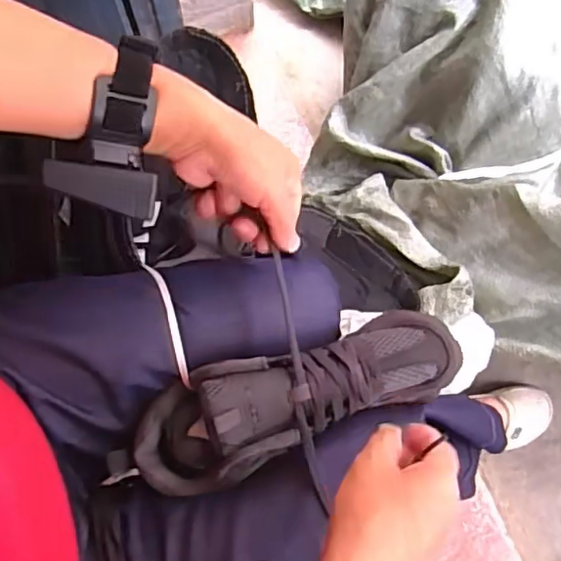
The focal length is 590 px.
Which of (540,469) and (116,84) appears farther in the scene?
(540,469)

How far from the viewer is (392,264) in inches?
30.77

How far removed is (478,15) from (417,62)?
95 mm

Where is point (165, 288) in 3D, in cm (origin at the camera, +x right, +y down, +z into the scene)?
(-8.9, 0.6, 46.2)

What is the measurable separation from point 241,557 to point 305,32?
98.7 cm

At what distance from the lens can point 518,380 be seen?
2.962 feet

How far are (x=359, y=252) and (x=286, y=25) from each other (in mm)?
580

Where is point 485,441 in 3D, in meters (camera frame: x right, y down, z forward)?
(0.213, 0.167, 0.616)

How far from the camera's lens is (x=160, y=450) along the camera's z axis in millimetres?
447

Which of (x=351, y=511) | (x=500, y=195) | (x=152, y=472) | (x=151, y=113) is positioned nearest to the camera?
(x=351, y=511)

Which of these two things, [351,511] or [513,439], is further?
[513,439]

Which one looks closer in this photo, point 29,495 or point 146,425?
point 29,495

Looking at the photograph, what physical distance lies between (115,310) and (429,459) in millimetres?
248

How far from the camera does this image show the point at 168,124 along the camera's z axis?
0.355m

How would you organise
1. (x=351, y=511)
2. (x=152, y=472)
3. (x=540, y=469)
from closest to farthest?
1. (x=351, y=511)
2. (x=152, y=472)
3. (x=540, y=469)

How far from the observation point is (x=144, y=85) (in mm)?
340

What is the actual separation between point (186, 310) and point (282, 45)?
2.692ft

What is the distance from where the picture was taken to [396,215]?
827 millimetres

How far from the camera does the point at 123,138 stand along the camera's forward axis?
35.3cm

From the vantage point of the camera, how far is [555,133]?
822 mm

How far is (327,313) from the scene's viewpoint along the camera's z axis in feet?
1.588

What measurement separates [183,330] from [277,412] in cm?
9.9

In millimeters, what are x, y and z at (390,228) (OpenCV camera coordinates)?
(152, -72, 819)
